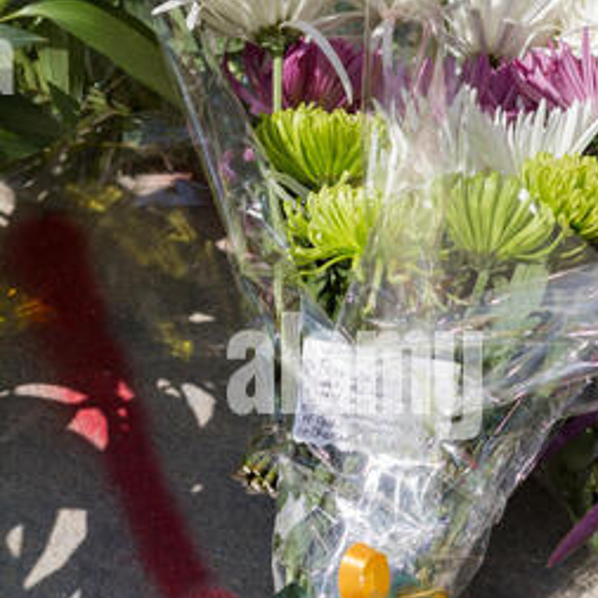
What depth would a depth sensor at the camera report for the green leaf at (x=109, y=39) (centimetres)? Number only.
96.7
So how far away from us is the white chrysanthemum at (x=478, y=138) in this picture (centimetres)? Number only.
93.2
What is the distance between the camera and the pink flower at (x=301, y=76) (centimetres)? Number only.
100.1
Find the distance between the surface at (x=291, y=190) and the camera. (in centimetres) Number only.
98.1
distance from camera to the surface at (x=533, y=95) (centimetres)? Number only.
99.4
In three-dimensional space, how far apart are the green leaf at (x=109, y=39) and the pink flower at (x=301, y=76) (centimetres)? Number only.
11.0
